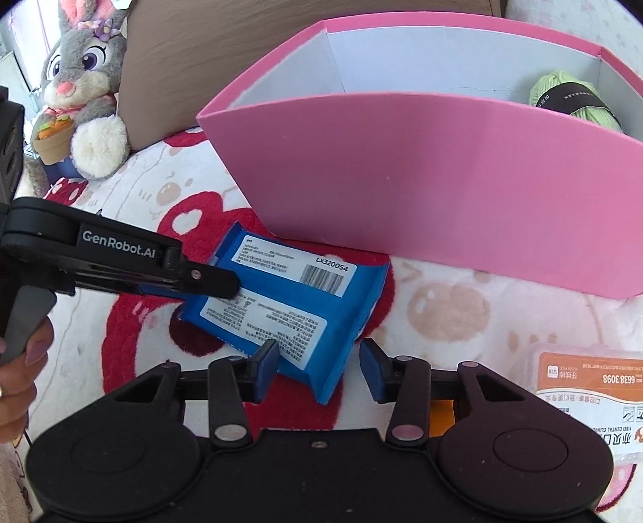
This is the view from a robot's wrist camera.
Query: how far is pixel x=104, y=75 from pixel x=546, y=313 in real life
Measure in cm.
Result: 70.0
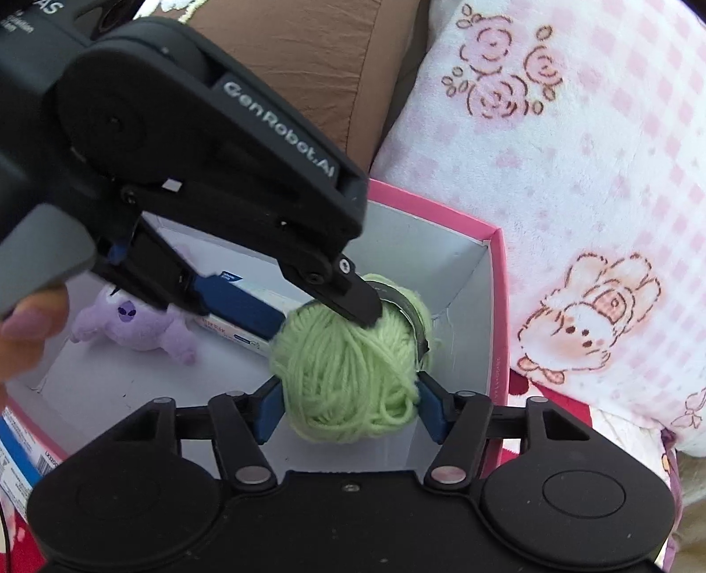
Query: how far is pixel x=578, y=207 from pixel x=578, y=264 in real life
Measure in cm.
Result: 4.1
